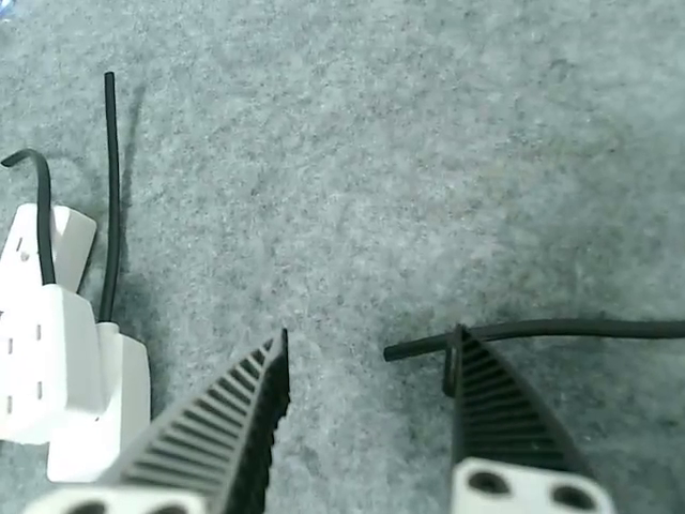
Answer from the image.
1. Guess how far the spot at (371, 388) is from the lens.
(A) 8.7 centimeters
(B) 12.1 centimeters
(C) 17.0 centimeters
(C) 17.0 centimeters
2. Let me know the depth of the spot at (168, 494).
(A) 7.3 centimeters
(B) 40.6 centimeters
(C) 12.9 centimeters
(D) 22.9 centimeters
(A) 7.3 centimeters
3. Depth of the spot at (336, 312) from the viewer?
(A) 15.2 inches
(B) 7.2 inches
(B) 7.2 inches
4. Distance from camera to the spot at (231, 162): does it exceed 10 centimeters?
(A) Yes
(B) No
(A) Yes
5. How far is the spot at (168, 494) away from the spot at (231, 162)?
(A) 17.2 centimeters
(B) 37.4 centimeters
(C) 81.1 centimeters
(A) 17.2 centimeters
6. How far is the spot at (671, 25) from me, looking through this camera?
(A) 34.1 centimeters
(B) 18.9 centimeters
(B) 18.9 centimeters
